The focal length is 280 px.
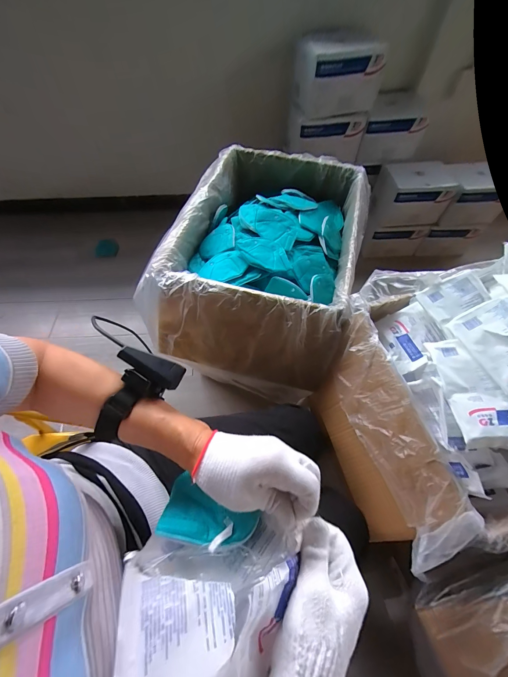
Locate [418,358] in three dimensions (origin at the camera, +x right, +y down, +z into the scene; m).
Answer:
(0.326, 0.040, 0.555)

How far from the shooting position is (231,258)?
0.696m

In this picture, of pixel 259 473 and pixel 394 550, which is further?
pixel 394 550

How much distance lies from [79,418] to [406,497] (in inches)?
19.99

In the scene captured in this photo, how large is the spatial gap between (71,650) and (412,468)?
18.71 inches

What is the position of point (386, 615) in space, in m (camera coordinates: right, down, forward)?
(0.355, 0.742, 0.751)

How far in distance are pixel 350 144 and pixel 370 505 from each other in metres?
1.365

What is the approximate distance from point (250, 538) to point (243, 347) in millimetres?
413

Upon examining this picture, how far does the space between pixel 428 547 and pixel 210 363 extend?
19.99 inches

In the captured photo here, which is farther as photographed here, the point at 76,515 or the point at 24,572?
the point at 76,515

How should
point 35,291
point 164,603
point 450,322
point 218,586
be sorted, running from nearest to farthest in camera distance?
1. point 164,603
2. point 218,586
3. point 450,322
4. point 35,291

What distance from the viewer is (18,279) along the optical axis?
1279mm

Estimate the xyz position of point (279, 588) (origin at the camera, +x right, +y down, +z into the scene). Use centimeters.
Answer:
(2.2, 22.1, 24.7)

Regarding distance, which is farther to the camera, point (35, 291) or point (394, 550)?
point (35, 291)

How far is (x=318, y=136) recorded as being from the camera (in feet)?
3.824

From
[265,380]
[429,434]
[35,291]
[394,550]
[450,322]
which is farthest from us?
[35,291]

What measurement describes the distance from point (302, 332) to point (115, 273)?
111.5 cm

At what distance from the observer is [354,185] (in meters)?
0.877

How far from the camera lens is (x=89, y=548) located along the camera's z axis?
0.231 m

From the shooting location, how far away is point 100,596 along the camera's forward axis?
0.225 meters

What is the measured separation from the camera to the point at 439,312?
548 mm

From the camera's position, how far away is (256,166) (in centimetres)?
92.6

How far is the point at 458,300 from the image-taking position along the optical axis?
1.802ft
